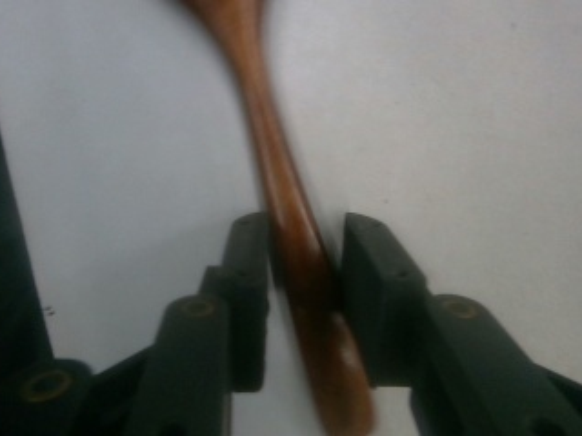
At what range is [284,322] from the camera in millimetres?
96

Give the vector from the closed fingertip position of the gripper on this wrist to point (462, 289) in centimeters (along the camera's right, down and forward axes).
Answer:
(4.6, 1.4, 0.2)

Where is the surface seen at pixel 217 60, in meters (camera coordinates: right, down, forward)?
(-0.020, -0.043, 0.107)

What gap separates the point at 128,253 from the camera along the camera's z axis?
109 mm

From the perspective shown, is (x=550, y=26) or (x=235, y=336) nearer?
(x=235, y=336)

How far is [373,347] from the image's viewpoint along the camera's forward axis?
0.244 ft

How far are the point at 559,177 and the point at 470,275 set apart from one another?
0.037 metres

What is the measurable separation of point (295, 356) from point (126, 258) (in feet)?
0.177

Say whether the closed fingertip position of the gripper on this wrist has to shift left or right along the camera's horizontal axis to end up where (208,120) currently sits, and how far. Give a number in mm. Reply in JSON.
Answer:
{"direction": "left", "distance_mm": 26}

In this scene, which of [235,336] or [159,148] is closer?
[235,336]

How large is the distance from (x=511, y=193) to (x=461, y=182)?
0.049 feet

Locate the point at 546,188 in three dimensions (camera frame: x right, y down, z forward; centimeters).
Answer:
(7.2, -0.8, 11.5)

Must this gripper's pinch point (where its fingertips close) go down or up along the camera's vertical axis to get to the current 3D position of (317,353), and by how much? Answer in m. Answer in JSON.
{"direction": "down", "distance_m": 0.026}

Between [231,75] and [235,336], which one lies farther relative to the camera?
[231,75]

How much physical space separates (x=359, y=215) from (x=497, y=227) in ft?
0.131

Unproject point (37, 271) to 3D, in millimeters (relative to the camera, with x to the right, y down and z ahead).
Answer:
(-72, 15, 108)

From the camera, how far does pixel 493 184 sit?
0.114 metres

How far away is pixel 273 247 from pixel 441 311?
4.1 cm

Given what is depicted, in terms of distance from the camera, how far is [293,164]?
110 millimetres

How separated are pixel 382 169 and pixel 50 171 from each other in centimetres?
9.3

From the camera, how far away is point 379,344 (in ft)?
0.236

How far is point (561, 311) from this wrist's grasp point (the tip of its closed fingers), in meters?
0.078

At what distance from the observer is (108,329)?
0.361ft

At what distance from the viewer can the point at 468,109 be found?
4.40 inches

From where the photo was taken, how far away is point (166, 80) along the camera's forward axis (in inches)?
4.20
